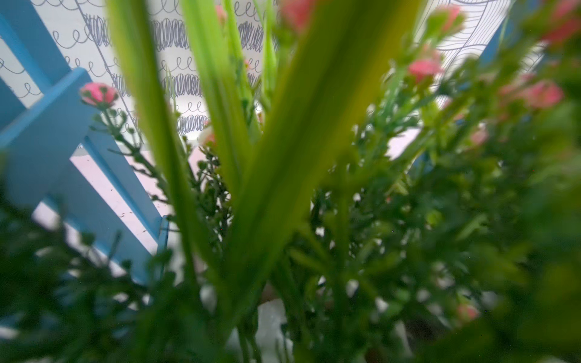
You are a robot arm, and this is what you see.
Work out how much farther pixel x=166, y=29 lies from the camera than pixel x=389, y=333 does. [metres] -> 0.164 m
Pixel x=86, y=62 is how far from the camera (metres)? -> 0.236 m
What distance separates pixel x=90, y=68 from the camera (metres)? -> 0.241 m
